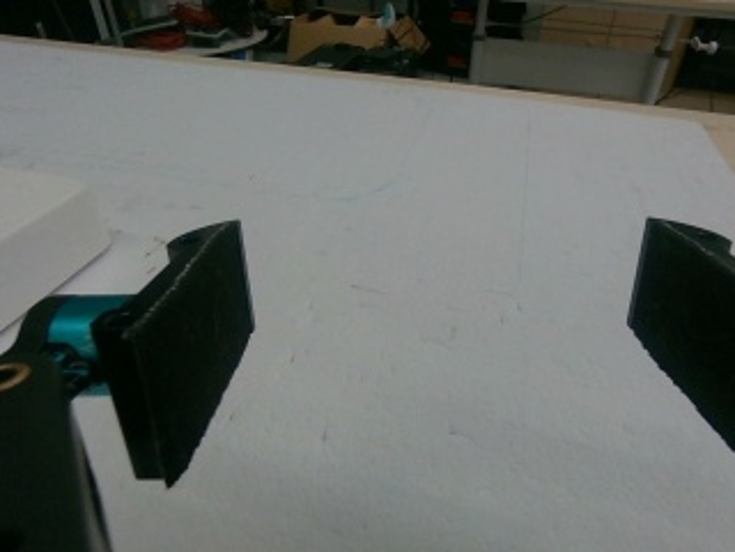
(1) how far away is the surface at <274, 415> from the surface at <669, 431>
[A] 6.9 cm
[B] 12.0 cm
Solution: [B] 12.0 cm
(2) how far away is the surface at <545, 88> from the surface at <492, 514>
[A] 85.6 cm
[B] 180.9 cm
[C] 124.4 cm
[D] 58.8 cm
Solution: [B] 180.9 cm
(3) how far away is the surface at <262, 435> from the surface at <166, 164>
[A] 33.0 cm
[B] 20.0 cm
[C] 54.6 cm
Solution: [B] 20.0 cm
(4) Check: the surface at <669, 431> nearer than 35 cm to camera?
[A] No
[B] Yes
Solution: [B] Yes
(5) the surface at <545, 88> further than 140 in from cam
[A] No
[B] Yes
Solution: [A] No
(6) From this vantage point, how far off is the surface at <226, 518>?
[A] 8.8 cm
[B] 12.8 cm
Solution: [B] 12.8 cm
